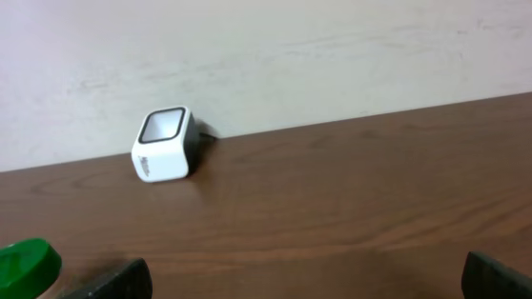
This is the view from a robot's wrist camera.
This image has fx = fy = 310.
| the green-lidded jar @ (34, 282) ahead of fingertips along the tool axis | 11.1 centimeters |
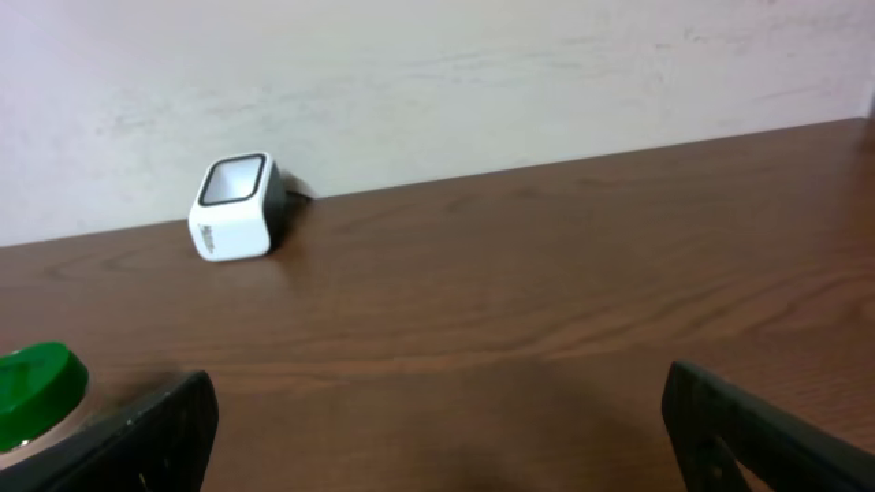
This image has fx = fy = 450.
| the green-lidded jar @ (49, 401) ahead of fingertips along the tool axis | 11.2 centimeters |
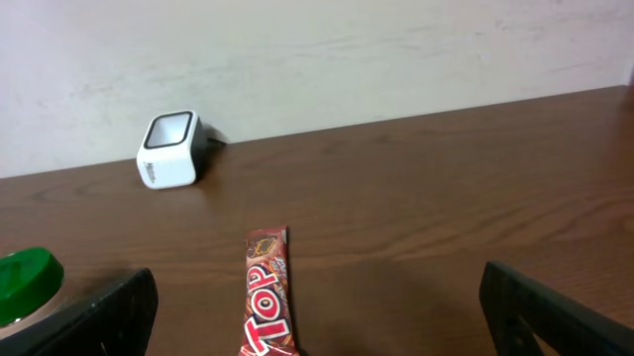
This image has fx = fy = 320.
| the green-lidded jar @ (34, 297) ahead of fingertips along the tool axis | 11.0 centimeters |
